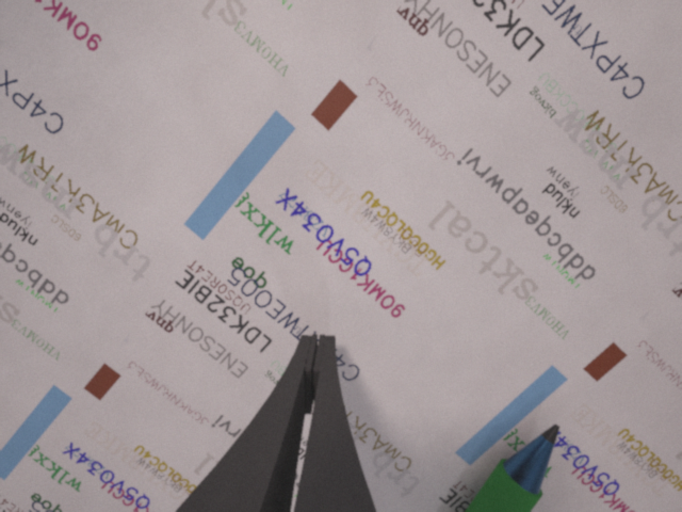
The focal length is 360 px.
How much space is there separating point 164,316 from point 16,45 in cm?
11.4

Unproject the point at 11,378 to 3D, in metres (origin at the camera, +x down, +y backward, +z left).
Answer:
(0.054, -0.158, 0.145)

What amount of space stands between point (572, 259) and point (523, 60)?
7.8cm

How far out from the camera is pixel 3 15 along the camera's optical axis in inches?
5.13

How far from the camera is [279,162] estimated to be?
138 mm

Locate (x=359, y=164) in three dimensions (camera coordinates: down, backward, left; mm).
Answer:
(-35, -138, -7)

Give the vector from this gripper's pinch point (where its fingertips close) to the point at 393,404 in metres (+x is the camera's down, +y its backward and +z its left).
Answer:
(0.027, -0.015, -0.032)

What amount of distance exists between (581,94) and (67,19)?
0.189 m

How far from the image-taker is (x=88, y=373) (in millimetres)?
157

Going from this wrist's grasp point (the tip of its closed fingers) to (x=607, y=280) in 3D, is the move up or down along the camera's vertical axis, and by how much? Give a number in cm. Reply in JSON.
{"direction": "up", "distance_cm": 2.9}

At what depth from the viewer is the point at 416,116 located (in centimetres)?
13.4

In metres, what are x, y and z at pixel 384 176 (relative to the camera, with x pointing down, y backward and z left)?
(-0.031, -0.139, -0.017)

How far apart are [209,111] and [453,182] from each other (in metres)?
0.096

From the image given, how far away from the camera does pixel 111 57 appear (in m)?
0.132

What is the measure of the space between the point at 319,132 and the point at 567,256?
0.358 ft

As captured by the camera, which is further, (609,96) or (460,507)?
(460,507)

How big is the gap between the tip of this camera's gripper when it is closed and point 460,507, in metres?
0.104

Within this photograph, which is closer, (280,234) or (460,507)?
(280,234)

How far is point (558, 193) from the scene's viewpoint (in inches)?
5.45

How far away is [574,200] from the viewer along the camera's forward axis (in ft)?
0.455

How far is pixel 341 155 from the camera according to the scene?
13.7 cm

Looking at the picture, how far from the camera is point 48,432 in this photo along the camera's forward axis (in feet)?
0.535

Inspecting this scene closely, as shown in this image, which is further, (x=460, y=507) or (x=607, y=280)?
(x=460, y=507)
